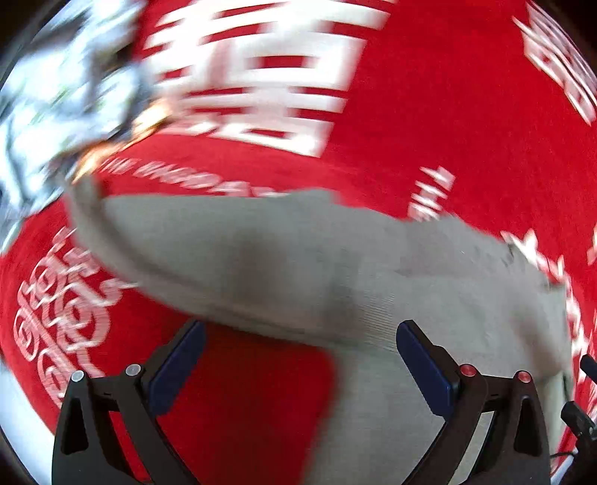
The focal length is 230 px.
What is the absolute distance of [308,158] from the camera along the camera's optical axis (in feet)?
1.04

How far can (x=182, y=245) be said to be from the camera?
0.18m

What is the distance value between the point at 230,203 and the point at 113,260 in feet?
0.42

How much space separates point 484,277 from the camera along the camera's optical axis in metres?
0.21

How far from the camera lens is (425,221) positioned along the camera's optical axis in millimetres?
280

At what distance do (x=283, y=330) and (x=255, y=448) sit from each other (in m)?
0.09

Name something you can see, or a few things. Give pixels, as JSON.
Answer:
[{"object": "grey knitted sweater", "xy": [299, 261]}]

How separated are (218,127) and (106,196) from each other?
8.46 inches

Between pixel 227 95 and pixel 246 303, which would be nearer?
pixel 246 303

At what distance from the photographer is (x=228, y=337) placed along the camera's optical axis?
0.504 ft

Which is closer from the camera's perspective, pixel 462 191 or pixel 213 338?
pixel 213 338

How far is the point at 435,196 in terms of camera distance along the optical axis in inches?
11.45

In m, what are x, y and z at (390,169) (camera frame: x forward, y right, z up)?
(0.301, 0.132, 0.123)

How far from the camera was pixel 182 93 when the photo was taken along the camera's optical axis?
267 mm

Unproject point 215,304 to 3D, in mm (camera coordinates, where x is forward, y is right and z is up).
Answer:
(163, -63, -38)

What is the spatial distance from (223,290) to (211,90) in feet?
0.98

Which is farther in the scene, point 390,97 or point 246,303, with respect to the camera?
point 390,97

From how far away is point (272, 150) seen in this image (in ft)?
1.03
